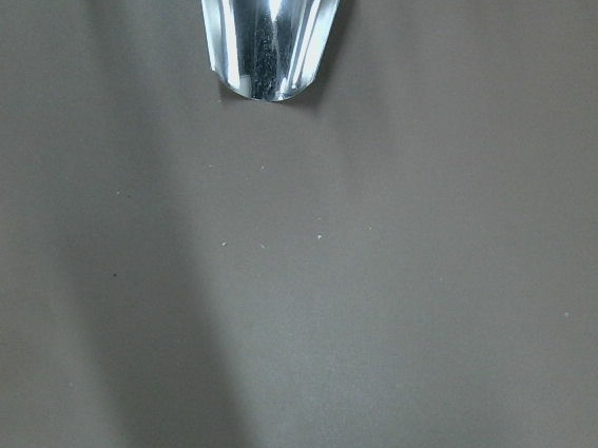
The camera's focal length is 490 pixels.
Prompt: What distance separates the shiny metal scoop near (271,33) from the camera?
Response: 31.2 centimeters

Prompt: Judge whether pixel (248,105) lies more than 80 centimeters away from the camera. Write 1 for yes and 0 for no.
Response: 0

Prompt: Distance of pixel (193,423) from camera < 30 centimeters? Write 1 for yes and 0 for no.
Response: 0

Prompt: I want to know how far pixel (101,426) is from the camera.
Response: 35.1 centimeters

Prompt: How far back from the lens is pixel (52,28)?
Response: 32.4 centimeters

